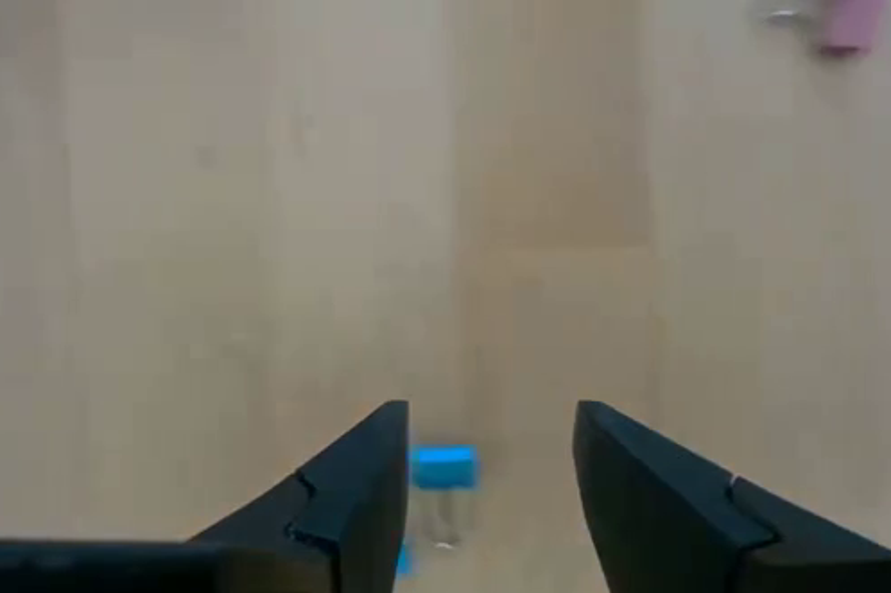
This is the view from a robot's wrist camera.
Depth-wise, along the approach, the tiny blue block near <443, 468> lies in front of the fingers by 28 mm.
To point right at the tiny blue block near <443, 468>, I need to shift 5 mm left and 27 mm down.
